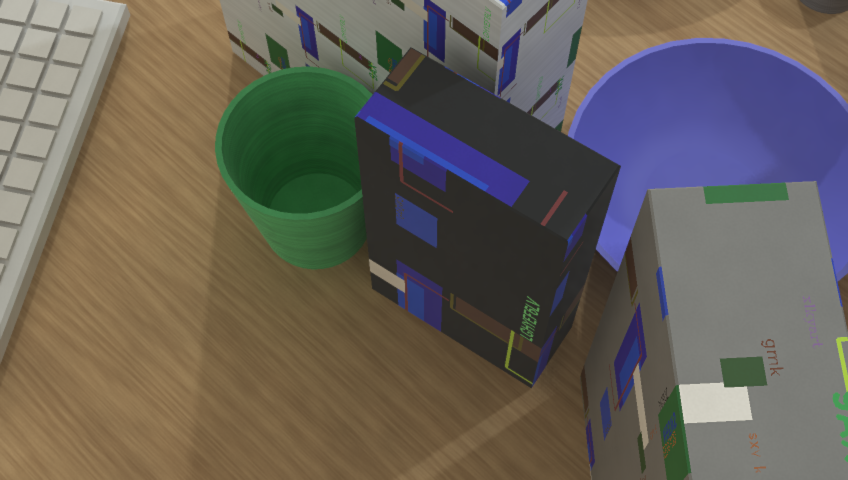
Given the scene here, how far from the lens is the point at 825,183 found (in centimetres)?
61.6

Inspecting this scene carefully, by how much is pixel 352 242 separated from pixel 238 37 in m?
0.14

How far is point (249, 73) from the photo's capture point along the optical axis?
2.181 ft

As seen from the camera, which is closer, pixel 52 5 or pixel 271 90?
pixel 271 90

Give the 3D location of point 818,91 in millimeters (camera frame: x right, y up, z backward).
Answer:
(197, 74, -615)

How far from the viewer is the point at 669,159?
2.093 feet

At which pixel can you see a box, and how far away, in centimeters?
[478,213], 46.2 centimeters

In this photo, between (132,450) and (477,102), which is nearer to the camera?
(477,102)

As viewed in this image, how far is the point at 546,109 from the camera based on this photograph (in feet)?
1.84

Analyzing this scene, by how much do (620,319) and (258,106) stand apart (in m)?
0.21

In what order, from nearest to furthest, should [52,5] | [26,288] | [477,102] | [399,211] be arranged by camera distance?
[477,102]
[399,211]
[26,288]
[52,5]

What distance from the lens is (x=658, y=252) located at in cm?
40.1

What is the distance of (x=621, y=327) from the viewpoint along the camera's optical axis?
47.3cm

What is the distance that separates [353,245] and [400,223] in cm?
8.9

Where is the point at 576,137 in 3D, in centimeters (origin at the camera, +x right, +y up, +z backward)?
(7.5, 5.0, -60.3)

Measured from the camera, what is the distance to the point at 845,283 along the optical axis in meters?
0.61

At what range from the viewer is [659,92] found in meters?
0.64
